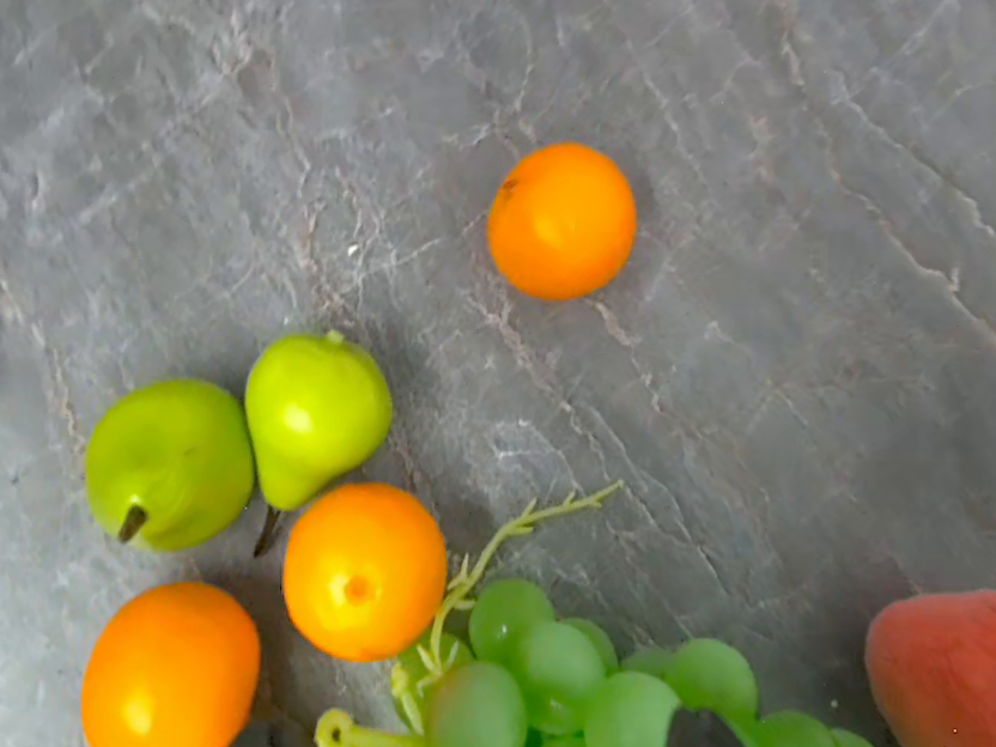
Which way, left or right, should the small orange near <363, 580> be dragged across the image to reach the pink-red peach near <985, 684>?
right
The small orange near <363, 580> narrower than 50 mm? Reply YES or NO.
YES
